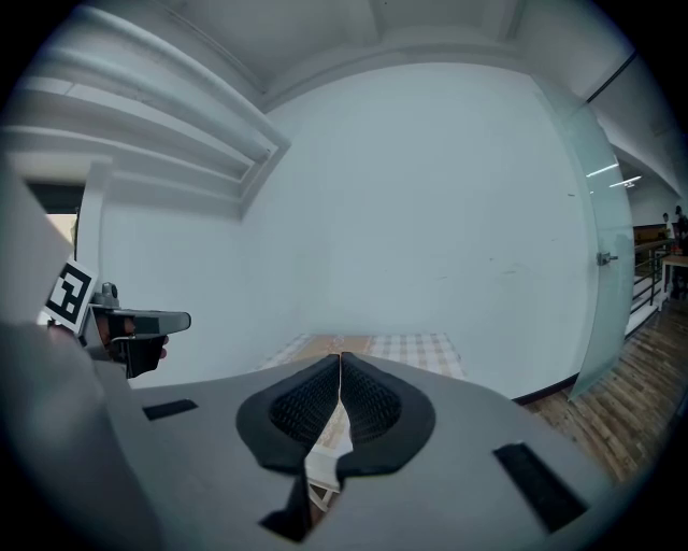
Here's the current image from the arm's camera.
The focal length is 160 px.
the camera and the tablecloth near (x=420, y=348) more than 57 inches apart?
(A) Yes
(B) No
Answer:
B
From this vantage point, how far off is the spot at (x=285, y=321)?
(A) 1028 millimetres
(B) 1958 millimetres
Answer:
A
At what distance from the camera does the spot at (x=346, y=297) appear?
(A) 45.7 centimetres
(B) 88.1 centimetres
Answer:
B
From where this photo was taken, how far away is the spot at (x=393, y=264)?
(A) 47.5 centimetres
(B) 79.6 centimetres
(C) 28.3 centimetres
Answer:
B
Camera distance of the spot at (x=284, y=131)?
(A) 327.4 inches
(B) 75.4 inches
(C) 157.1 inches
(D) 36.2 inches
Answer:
D
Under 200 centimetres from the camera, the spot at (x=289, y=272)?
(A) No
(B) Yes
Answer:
B
